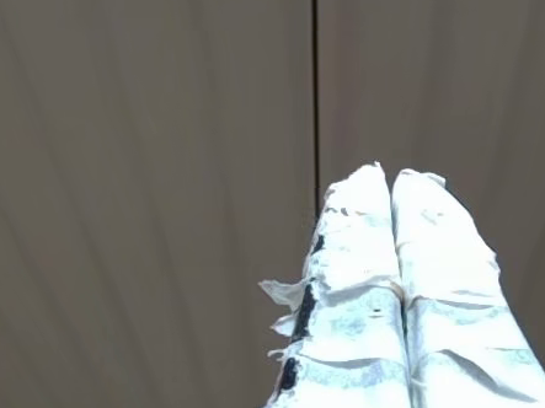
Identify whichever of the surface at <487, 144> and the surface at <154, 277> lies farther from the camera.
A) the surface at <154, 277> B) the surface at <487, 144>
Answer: A
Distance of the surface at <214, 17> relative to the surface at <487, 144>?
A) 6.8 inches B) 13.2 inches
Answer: A
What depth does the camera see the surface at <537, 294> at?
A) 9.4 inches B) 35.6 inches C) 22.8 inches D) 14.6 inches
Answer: C
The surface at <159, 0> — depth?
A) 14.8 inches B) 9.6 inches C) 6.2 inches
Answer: A
